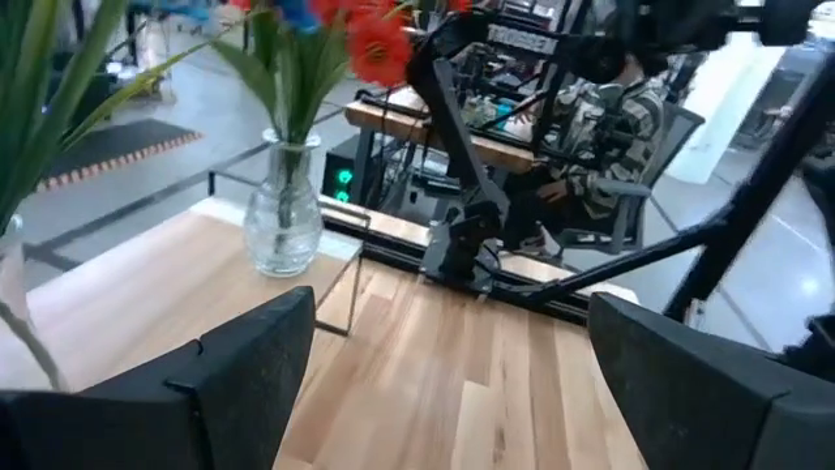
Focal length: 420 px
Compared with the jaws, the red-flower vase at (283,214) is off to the left.
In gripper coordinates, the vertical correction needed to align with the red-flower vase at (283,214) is 5.6 cm down.
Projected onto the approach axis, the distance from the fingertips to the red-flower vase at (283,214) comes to 27.4 cm.
